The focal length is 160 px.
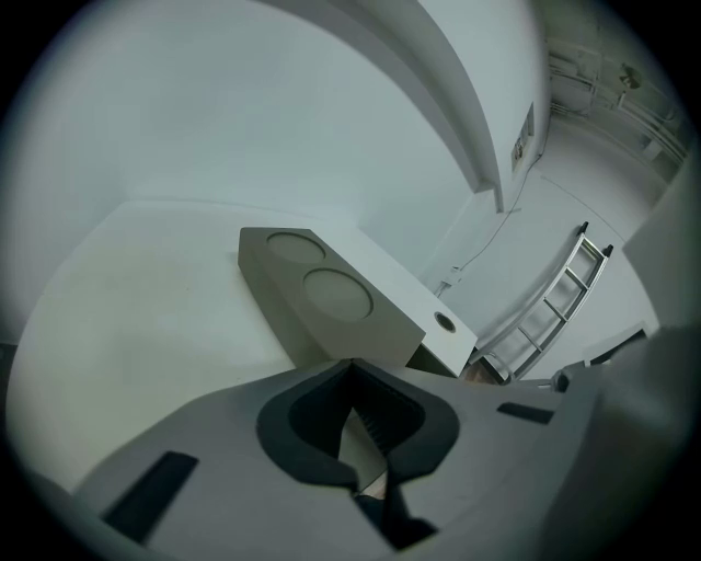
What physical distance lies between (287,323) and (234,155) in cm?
47.1

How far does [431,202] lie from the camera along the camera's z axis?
2.872 feet

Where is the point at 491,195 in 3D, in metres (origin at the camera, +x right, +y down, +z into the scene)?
(1.188, -0.729, 1.073)

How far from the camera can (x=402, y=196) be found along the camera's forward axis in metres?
0.73

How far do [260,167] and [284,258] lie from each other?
38.3 cm

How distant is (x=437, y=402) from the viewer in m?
0.06

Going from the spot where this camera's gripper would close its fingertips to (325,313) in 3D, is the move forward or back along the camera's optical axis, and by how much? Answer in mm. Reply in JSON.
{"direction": "forward", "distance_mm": 41}

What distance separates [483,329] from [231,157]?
250.8cm

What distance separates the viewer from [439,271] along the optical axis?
63.39 inches

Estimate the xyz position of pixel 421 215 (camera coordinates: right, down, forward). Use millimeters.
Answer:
(413, -393, 913)

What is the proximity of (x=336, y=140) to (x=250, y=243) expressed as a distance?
0.47m

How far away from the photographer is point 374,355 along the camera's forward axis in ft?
0.46

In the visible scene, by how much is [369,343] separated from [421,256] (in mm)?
1298

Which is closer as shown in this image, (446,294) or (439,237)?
(439,237)

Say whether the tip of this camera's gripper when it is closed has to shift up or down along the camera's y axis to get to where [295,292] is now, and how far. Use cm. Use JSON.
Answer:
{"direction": "up", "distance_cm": 4.2}

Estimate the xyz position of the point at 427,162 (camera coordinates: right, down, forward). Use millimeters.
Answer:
(362, -567, 654)

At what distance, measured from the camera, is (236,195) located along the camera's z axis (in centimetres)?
38.7

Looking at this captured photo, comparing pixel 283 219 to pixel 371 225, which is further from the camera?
pixel 371 225

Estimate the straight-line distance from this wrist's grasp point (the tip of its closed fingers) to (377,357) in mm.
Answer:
38

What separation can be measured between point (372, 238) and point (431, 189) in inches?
17.32

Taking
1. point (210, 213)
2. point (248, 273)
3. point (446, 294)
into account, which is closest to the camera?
point (248, 273)

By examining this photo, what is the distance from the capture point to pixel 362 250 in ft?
1.70

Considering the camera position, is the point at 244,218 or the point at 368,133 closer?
the point at 244,218

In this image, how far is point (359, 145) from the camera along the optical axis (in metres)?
0.47

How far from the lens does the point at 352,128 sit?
414 mm

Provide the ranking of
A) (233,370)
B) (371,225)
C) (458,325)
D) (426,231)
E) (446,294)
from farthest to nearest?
(446,294)
(426,231)
(371,225)
(458,325)
(233,370)

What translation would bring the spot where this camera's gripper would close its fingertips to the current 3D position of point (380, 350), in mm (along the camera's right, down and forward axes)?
(18, 10, 33)
